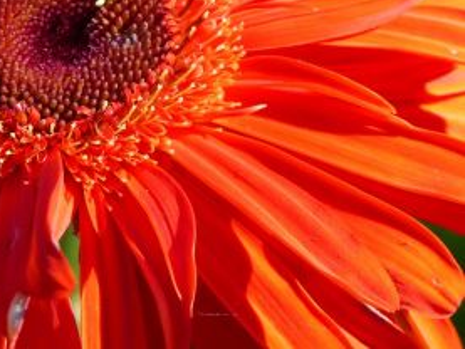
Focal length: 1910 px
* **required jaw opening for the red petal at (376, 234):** 0.9 centimetres
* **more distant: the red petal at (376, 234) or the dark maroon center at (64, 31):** The dark maroon center
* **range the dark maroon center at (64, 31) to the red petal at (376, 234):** 4.5 centimetres
